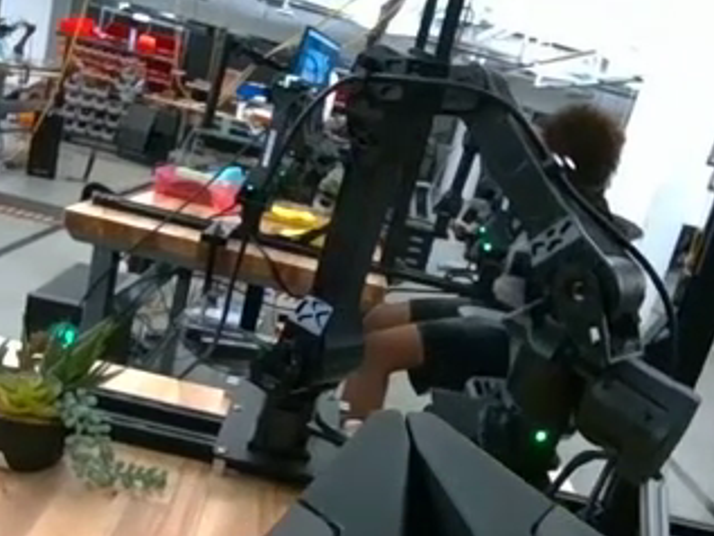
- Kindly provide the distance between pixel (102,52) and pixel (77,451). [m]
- My estimate is 4.75 meters.
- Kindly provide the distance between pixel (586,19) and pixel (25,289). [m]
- My estimate is 3.72 meters.
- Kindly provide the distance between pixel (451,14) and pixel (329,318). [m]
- My estimate is 1.21 meters.
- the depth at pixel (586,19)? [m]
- Close to 4.78 meters.
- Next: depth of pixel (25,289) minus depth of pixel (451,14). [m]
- 1.78 meters farther.
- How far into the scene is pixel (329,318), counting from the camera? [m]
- I'd estimate 0.69 meters.
